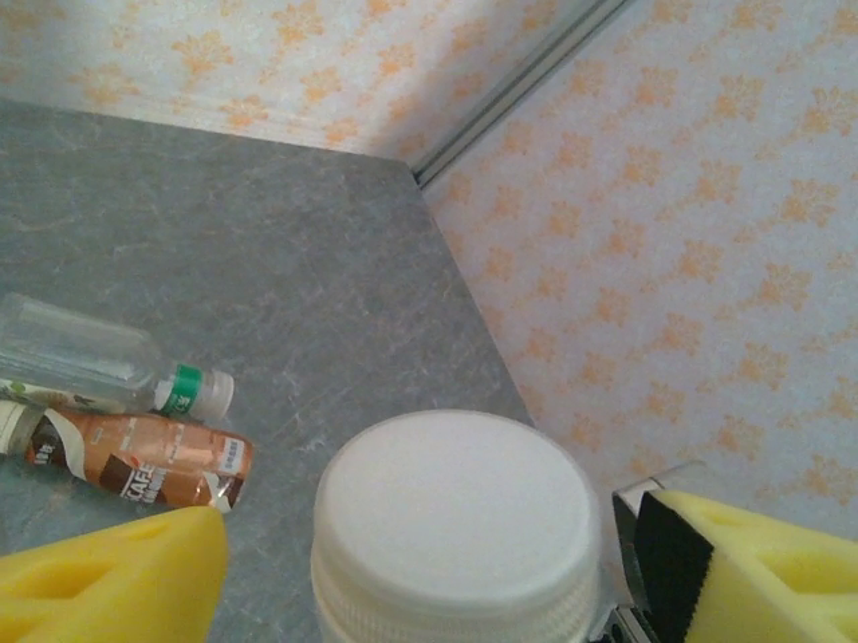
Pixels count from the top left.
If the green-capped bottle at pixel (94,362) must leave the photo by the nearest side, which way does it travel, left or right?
Left
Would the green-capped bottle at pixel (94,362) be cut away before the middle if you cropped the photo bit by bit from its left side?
Yes
